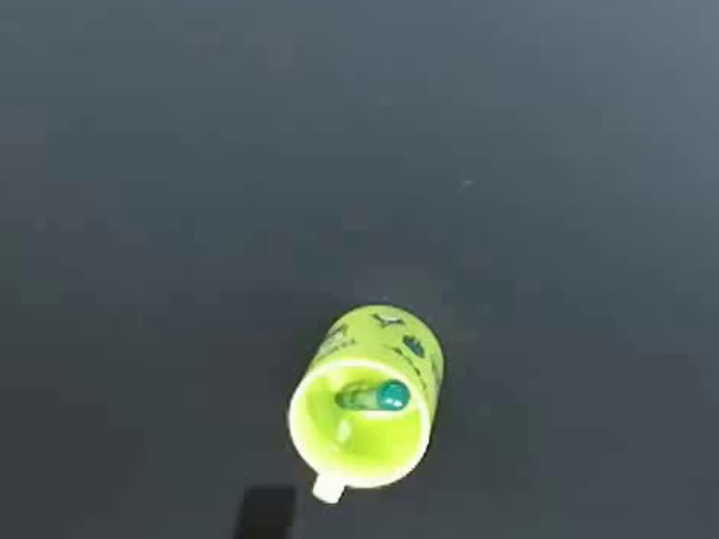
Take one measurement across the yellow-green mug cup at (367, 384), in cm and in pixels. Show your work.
Physical size ≈ 12.3 cm
Endpoints: (343, 490), (386, 306)
Size in the image = sqrt((386 - 343)^2 + (490 - 306)^2) = 189 px
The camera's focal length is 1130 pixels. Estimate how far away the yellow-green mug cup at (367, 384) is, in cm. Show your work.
Distance = focal length * physical size / size in the image = 1130 * 12.3 / 189 = 73.5 cm
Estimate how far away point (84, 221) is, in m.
0.755
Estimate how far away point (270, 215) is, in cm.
73.5
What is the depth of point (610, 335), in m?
0.741
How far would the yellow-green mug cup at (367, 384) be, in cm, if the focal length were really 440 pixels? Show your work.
Distance = focal length * physical size / size in the image = 440 * 12.3 / 189 = 28.6 cm
